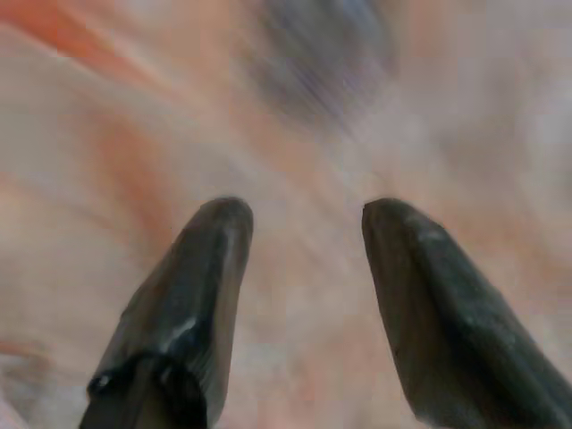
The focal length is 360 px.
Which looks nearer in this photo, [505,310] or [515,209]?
[505,310]

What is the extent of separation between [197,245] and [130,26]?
0.101 meters

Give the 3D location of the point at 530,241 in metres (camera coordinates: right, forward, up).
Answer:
(0.195, 0.281, -0.025)

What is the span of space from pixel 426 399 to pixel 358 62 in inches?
5.07

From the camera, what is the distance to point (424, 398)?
6.3 centimetres

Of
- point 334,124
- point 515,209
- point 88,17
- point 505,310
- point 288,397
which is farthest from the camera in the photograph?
point 288,397

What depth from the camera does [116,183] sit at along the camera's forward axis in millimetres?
168

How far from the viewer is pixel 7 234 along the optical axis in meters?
0.173

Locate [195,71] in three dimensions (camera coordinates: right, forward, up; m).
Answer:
(-0.035, 0.140, 0.054)

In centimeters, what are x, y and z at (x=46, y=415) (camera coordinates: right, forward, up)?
(-20.0, 30.1, -17.2)

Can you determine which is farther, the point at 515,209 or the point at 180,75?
the point at 515,209

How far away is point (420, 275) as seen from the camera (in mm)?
64

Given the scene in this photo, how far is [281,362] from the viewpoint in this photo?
1.070ft

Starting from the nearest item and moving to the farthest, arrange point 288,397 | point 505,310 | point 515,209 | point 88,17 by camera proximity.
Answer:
point 505,310 < point 88,17 < point 515,209 < point 288,397

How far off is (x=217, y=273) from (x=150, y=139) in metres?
0.112

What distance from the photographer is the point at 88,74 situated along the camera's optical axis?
135 mm

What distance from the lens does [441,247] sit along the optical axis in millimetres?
67

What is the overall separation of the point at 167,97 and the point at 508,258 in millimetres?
287

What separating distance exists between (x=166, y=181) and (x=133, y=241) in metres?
0.043

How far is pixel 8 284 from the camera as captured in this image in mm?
194

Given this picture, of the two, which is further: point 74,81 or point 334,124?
point 334,124

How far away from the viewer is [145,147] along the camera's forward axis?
0.159 meters

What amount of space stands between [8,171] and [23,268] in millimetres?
63
